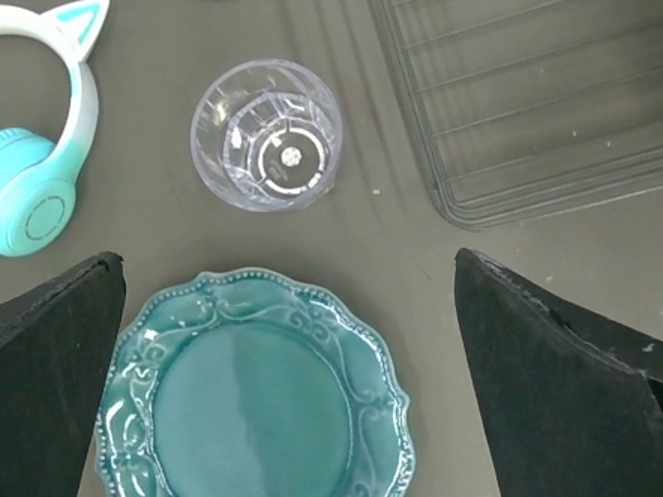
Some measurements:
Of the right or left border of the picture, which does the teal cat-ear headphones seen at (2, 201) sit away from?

right

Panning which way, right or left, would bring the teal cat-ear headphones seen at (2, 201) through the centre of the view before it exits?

left

